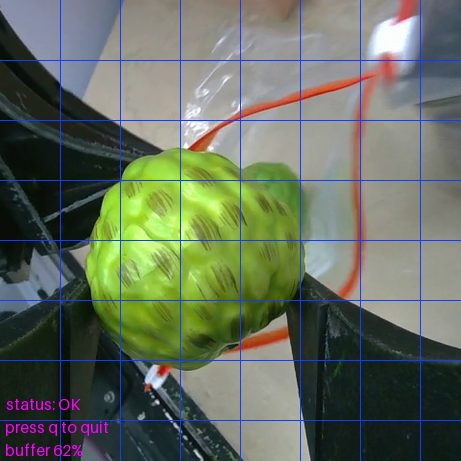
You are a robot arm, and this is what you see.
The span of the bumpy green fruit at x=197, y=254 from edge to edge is 69 mm.
